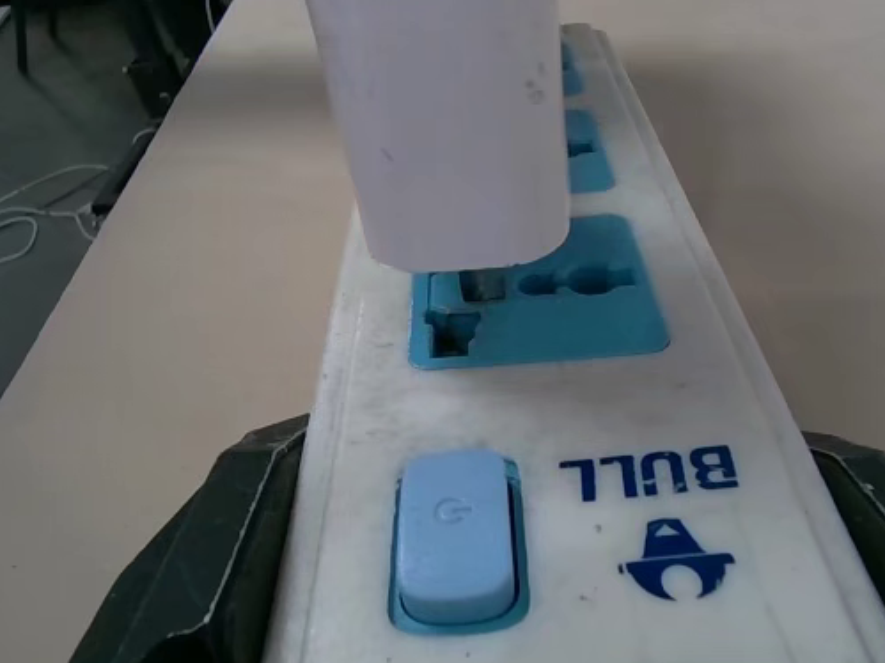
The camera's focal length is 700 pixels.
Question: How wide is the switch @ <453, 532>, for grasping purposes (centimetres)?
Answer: 1.1

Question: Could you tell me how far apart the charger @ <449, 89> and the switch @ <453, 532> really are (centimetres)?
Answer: 4.2

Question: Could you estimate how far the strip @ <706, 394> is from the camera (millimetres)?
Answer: 79

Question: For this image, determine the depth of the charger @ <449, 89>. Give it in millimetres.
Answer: 65

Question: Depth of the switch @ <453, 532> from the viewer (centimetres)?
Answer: 6.7

